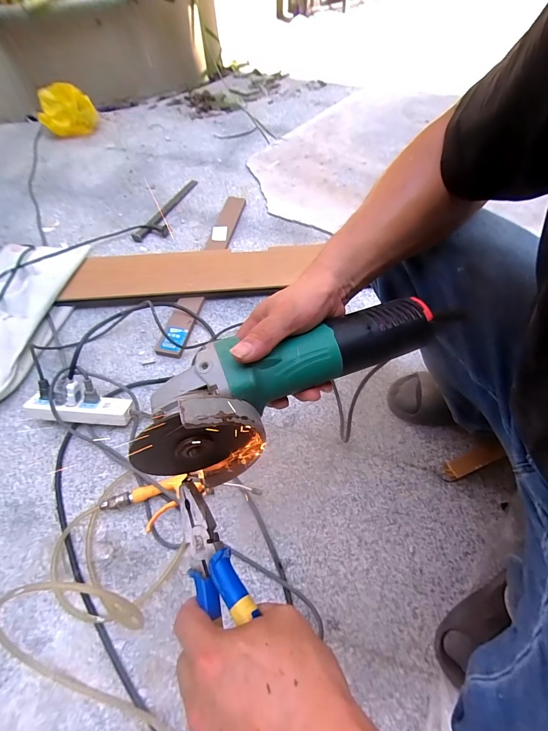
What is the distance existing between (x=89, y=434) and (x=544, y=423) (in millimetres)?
730

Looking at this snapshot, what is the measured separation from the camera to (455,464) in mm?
618

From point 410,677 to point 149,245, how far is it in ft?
3.701

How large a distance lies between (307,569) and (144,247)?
0.940 m

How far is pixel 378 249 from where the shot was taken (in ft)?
1.074

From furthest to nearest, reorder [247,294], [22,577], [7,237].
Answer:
[7,237], [247,294], [22,577]

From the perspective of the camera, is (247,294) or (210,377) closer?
(210,377)

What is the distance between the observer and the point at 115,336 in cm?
82.4

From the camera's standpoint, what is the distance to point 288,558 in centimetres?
56.4

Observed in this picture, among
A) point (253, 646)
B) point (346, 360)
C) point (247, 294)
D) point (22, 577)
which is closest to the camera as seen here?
point (253, 646)

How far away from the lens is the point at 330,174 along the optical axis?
1.172m

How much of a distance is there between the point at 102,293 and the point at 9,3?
1.436m

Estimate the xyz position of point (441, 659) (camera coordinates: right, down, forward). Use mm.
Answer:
(244, 429, 480)

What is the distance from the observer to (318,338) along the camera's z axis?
0.979 feet

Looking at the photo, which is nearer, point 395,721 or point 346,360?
point 346,360

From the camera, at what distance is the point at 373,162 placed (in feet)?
3.903

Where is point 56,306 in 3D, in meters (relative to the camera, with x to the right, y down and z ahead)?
(-0.556, -0.152, 0.842)

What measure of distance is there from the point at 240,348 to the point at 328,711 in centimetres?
22.3

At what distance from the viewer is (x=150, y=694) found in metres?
0.477

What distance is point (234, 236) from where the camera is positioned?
0.991m

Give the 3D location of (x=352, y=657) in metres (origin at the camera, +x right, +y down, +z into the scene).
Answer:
(0.118, 0.439, 0.495)

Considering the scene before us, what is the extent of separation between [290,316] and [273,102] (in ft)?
5.769

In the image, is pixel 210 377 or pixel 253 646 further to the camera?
pixel 210 377
